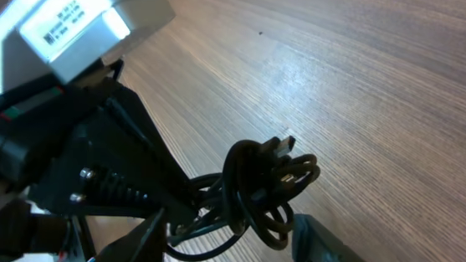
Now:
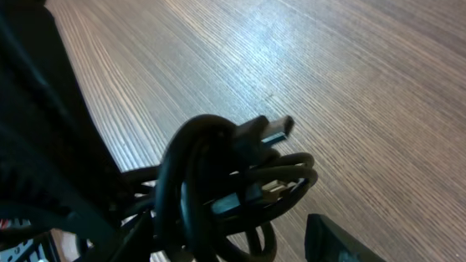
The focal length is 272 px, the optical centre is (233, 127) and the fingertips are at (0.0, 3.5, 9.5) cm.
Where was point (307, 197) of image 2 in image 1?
[325, 217]
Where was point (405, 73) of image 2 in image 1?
[403, 99]
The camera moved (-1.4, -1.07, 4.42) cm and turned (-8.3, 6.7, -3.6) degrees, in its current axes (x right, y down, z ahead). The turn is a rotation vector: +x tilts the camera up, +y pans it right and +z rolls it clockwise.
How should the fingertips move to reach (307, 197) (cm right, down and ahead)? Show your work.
Match in image 1: (325, 217)
Lens distortion: small
With the camera's turn undone = (325, 217) rotated by (8.3, -6.7, 3.6) degrees = (284, 177)
Parallax in x = 284 - 307 = -23 px
Pixels from centre = 284 - 233 = 51 px
Depth = (focal length * move right - pixels from centre * move ahead) / parallax = (272 * (-1.4) - 51 * 4.42) / (-23) = (-380.8 - 225.42) / (-23) = -606.22 / (-23) = 26.4 cm
Right of the camera = (x - centre x) * depth / focal length = (307 - 233) * 26.4 / 272 = 7.2 cm
Down from the camera = (y - centre y) * depth / focal length = (197 - 127) * 26.4 / 272 = 6.8 cm
From the fingertips = (right, down, depth) - fingertips = (7.2, 6.8, 26.4) - (0.0, 3.5, 9.5) = (7.2, 3.3, 16.9) cm
Between the fingers? no
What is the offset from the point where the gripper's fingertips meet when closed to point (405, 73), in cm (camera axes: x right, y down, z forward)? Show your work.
Match in image 1: (403, 99)
Lens distortion: small
With the camera's turn undone = (403, 99) rotated by (8.3, -6.7, 3.6) degrees = (367, 71)
Parallax in x = 367 - 405 = -38 px
Pixels from centre = 367 - 233 = 134 px
Depth = (focal length * move right - pixels from centre * move ahead) / parallax = (272 * (-1.4) - 134 * 4.42) / (-38) = (-380.8 - 592.28) / (-38) = -973.08 / (-38) = 25.6 cm
Right of the camera ≈ 16.4 cm
Down from the camera ≈ -5.2 cm
From the fingertips = (right, down, depth) - fingertips = (16.4, -5.2, 25.6) - (0.0, 3.5, 9.5) = (16.4, -8.7, 16.1) cm
Between the fingers? no
